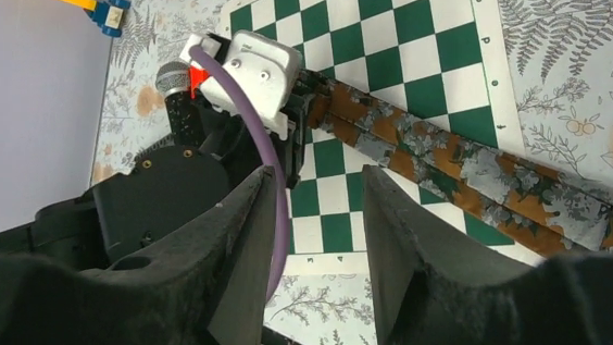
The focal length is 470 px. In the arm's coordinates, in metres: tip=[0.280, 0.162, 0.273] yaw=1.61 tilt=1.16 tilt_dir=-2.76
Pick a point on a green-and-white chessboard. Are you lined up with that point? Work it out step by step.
Green-and-white chessboard: at (385, 9)
Where the gripper would land, going straight down: (529, 185)
Offset right in the picture ≈ -0.123 m
Offset up in the picture ≈ 0.171 m
Picture right, in the arm's axes = (cos(yaw), sin(yaw)) = (cos(1.61), sin(1.61)) = (-0.039, 0.999)
Picture up, in the arm's axes = (-sin(yaw), cos(yaw)) = (-0.999, -0.039)
Move = offset right × picture right + offset up × picture up = -0.123 × (-0.039, 0.999) + 0.171 × (-0.999, -0.039) = (-0.166, -0.130) m
Goal = tip + move = (0.280, 0.162) + (-0.166, -0.130) = (0.114, 0.032) m
Length of the move = √((-0.166)² + (-0.130)²) = 0.211 m
Lined up (within 0.02 m)? 0.211 ≥ 0.02, so no
